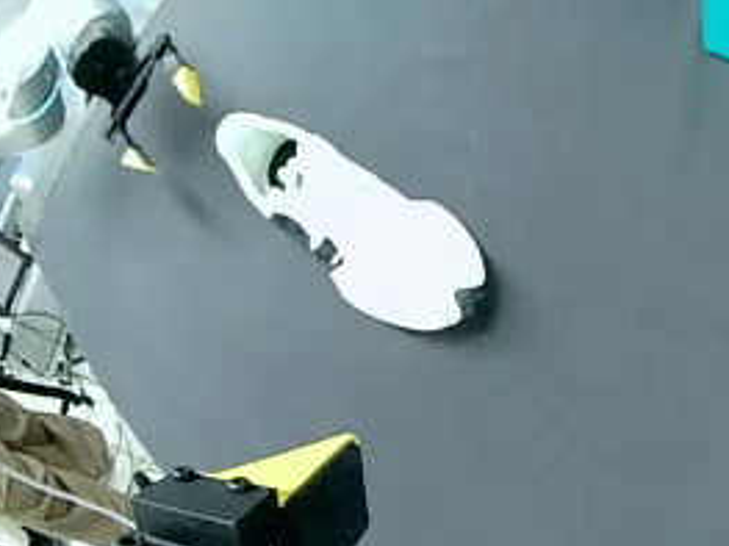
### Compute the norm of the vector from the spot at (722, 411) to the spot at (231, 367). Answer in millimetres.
476 millimetres

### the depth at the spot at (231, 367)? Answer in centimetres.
Depth: 61.5 centimetres.

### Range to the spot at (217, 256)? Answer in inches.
Its depth is about 26.2 inches.

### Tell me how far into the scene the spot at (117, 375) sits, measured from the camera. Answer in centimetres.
Depth: 72.7 centimetres.

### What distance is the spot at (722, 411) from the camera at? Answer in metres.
0.359 metres.

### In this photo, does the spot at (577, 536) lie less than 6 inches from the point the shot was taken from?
No.

